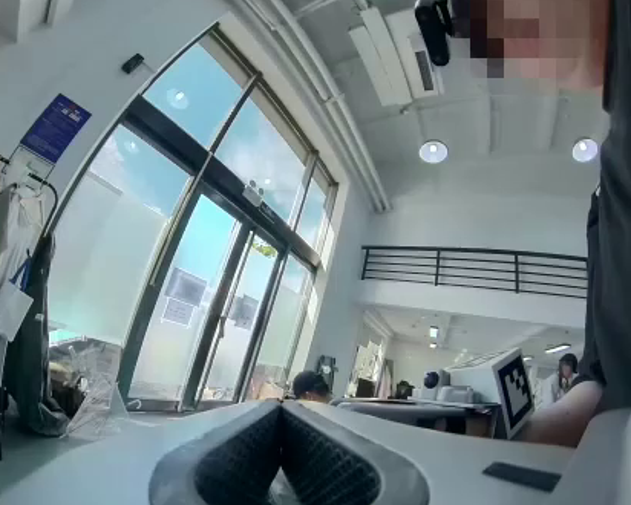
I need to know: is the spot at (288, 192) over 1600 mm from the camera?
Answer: yep
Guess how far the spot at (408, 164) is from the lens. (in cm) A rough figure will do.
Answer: About 548 cm.
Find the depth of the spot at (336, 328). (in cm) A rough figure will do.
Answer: Close to 428 cm.
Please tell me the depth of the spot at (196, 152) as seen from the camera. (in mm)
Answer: The camera is 2135 mm from the spot at (196, 152).
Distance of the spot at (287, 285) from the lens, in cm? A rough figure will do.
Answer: It's about 351 cm away.
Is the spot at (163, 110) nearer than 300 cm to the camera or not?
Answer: yep
